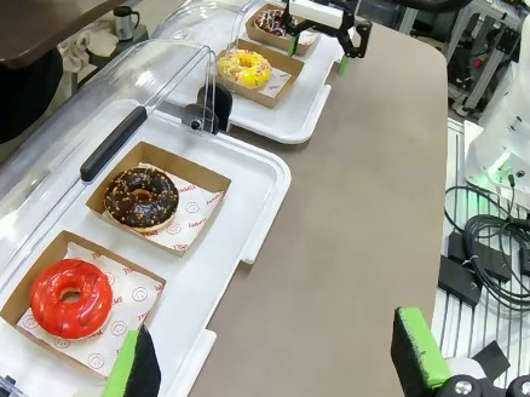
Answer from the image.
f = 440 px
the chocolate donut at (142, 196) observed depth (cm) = 53.6
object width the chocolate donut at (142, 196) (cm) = 8.7
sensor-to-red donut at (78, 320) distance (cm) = 42.1
